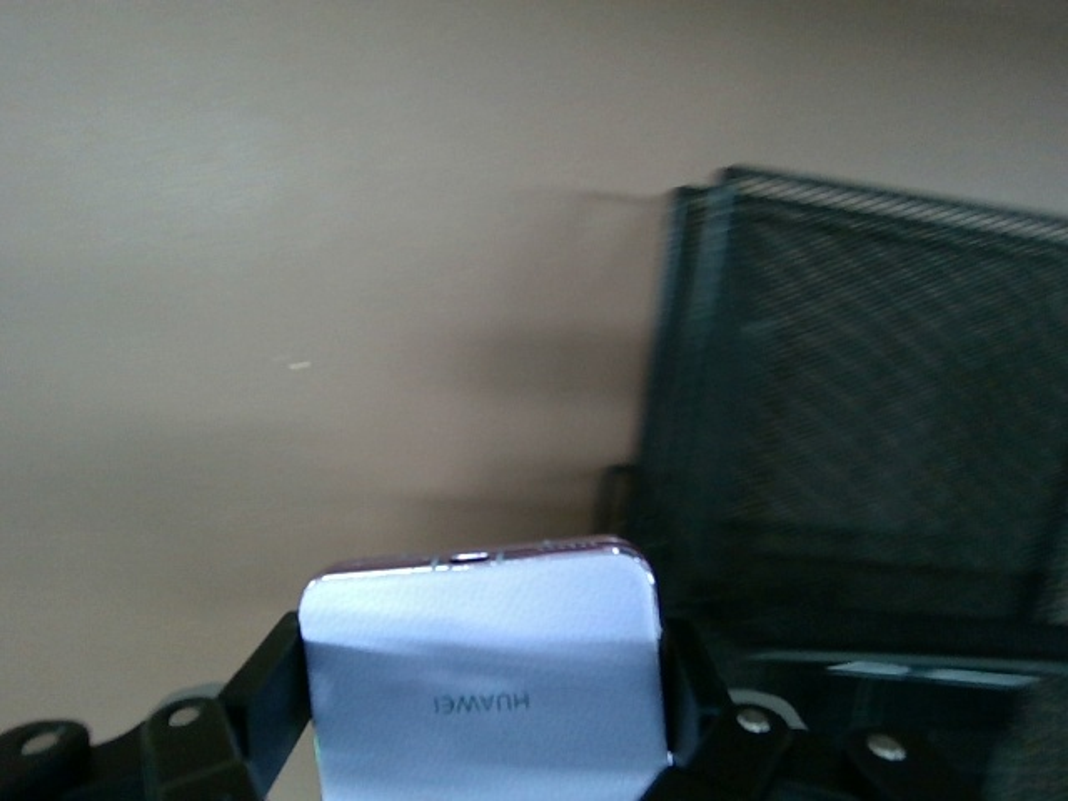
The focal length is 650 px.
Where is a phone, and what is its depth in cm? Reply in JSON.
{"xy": [476, 675], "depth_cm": 13.3}
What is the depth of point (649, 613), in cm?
13.3
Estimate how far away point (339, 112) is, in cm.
28.1
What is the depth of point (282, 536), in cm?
31.9
